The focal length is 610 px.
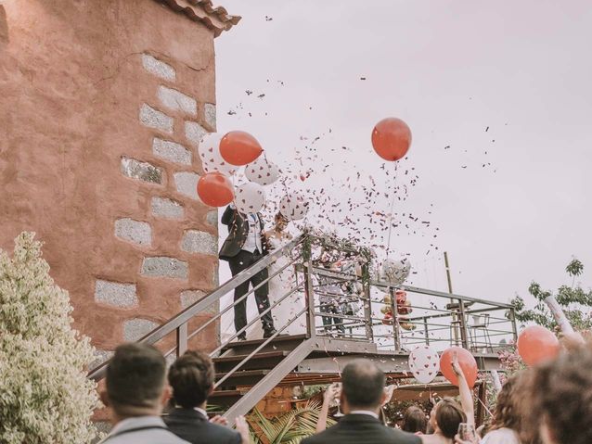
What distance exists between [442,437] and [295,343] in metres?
2.23

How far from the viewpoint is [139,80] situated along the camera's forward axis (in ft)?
19.3

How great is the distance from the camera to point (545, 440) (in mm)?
1203

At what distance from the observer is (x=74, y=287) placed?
4.98 m

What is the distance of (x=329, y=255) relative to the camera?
606cm

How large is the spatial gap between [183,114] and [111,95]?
0.82 metres

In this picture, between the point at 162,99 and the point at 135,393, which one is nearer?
the point at 135,393

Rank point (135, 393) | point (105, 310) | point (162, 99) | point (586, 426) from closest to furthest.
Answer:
point (586, 426) < point (135, 393) < point (105, 310) < point (162, 99)

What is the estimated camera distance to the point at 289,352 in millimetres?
5247

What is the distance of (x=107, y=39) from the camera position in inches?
224

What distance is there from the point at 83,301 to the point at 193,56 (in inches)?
116

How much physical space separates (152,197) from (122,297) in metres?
0.99

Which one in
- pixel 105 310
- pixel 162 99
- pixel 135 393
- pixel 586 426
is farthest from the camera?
pixel 162 99

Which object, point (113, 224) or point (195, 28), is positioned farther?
point (195, 28)

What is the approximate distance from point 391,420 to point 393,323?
7.61 meters

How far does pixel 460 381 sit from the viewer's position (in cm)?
366

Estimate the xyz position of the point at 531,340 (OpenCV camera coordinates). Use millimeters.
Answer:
(1805, 912, 4719)

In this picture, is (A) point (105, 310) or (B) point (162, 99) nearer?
(A) point (105, 310)

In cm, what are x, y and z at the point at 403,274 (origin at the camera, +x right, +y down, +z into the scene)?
(132, 65, 754)

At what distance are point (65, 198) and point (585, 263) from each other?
1690cm

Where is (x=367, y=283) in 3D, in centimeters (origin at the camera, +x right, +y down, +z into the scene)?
(74, 63, 633)

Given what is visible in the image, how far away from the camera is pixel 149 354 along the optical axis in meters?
1.86

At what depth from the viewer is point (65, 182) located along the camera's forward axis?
5121 millimetres
